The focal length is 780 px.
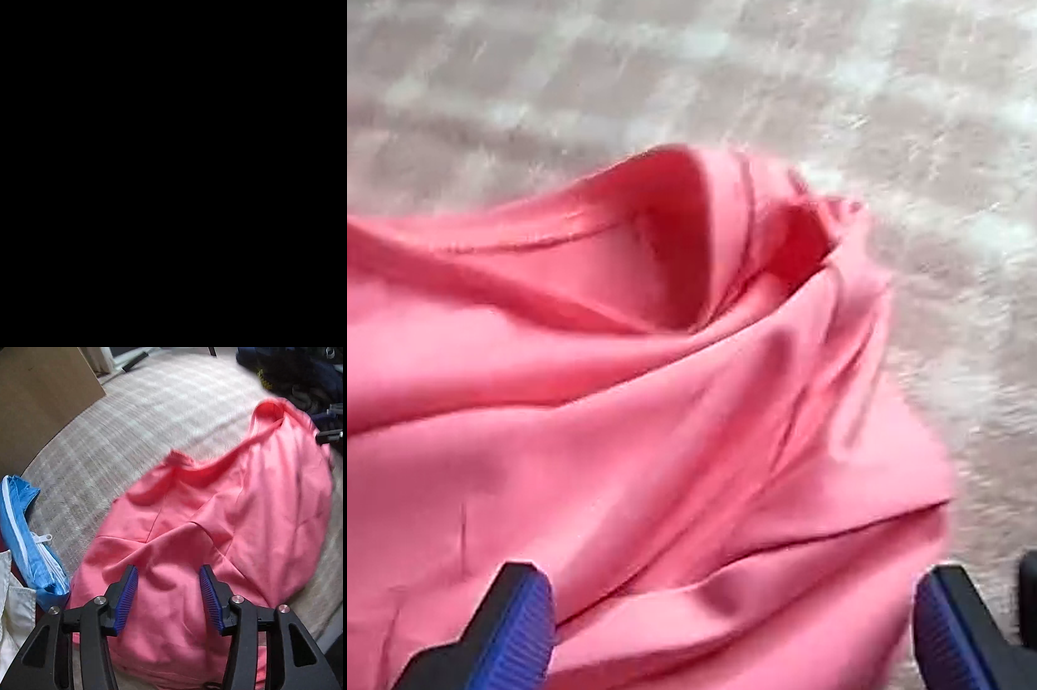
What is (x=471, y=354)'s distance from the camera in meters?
0.158

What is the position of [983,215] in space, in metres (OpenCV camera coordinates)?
(0.070, -0.032, 0.177)

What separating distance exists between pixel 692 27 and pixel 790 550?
0.164 m

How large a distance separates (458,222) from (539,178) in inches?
1.02

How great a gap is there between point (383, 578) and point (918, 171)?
157 millimetres

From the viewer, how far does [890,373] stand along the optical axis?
16.5 centimetres

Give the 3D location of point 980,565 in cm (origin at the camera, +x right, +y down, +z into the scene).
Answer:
(5.7, 4.4, 14.3)

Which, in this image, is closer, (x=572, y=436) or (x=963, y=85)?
(x=572, y=436)

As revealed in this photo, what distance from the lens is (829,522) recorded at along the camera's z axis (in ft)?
0.438

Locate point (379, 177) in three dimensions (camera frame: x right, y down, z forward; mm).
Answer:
(-97, -52, 224)

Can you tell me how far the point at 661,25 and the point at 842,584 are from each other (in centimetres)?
17.5

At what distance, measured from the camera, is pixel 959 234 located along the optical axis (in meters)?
0.176

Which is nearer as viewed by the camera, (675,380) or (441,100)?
(675,380)

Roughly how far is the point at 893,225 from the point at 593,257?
73 millimetres

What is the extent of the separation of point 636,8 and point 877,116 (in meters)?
0.091

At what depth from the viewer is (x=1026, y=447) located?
15.2 cm

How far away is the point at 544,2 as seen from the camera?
0.246 m

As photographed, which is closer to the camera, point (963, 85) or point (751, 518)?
point (751, 518)

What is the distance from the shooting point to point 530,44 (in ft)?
0.776

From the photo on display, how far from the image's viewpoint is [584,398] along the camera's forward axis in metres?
0.149

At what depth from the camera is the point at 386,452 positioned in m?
0.150
